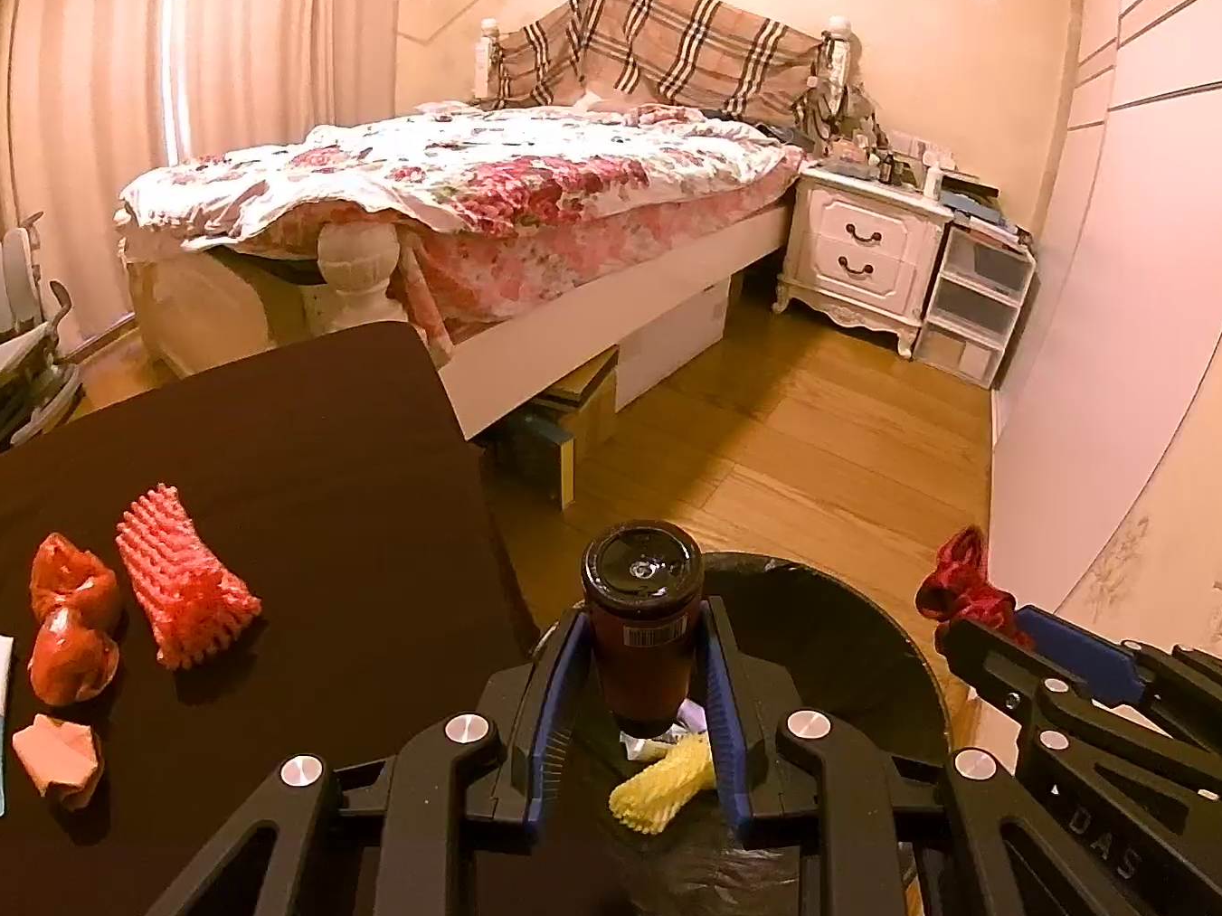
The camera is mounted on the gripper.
1. Out of the white nightstand at (861, 255) and the dark red bottle, which is closer in? Answer in JSON.
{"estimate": "dark red bottle"}
2. Does the dark red bottle fit in 0.4 inches of space side to side? Answer in JSON.
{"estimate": false}
